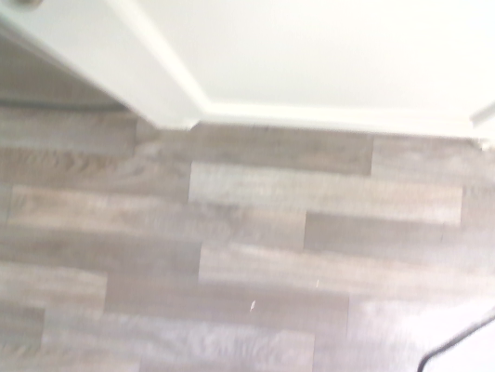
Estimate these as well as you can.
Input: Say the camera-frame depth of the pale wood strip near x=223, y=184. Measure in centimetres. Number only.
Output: 93.5
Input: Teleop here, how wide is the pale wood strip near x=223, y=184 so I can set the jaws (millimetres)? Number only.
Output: 66
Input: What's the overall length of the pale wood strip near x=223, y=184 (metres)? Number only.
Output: 0.444
